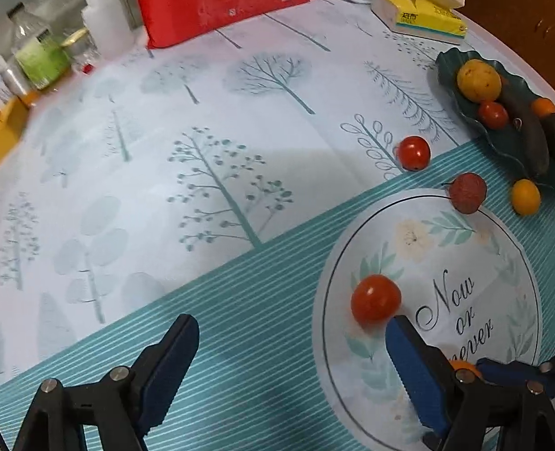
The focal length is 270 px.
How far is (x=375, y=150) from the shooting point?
0.206m

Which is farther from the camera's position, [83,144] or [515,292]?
[83,144]

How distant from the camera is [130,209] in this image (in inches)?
7.57

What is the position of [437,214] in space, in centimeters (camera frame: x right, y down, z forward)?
(12.0, -1.0, 18.1)

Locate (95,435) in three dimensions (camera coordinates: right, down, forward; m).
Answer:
(-0.135, 0.147, 0.120)

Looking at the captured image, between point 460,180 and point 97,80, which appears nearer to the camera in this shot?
point 460,180

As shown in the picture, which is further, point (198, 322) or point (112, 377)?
point (198, 322)

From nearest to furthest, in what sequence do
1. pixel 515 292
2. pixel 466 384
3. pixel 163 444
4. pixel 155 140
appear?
pixel 466 384 < pixel 163 444 < pixel 515 292 < pixel 155 140

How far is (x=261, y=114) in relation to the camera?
22.6 cm

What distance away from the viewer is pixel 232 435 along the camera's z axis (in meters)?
0.126

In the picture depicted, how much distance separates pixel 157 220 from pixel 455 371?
196mm

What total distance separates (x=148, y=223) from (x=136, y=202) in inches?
0.96

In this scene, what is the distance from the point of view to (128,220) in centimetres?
18.9

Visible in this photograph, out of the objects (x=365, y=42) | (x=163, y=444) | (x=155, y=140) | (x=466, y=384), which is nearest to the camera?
(x=466, y=384)

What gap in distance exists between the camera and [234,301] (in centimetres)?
16.1

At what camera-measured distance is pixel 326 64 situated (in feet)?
0.852

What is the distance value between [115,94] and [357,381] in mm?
374

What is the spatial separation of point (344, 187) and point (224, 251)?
0.096 m

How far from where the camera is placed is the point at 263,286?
165 mm

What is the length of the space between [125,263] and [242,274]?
0.290 ft

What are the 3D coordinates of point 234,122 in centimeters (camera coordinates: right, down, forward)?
(-3.7, -9.0, 22.4)

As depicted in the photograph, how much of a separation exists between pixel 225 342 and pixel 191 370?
1.14 inches

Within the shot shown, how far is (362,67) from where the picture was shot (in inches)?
10.14
